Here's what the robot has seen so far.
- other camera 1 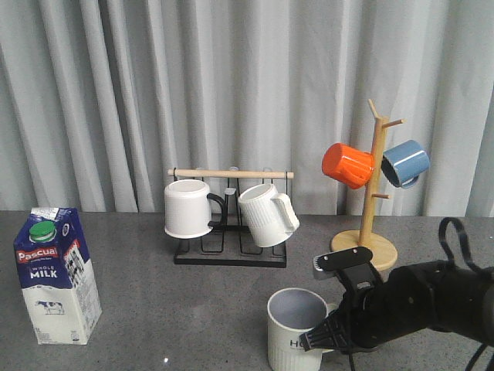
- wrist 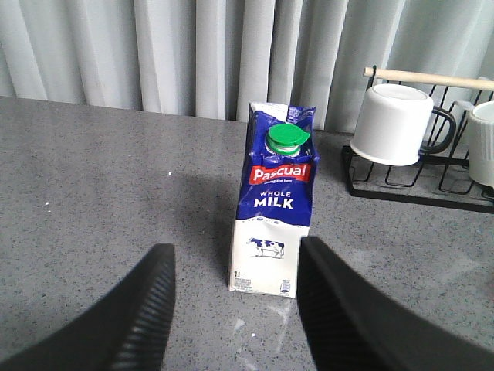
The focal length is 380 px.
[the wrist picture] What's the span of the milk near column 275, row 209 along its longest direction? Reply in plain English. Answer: I'd put the milk near column 275, row 209 at 8.1 inches.
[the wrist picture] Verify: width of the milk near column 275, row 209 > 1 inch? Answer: Yes
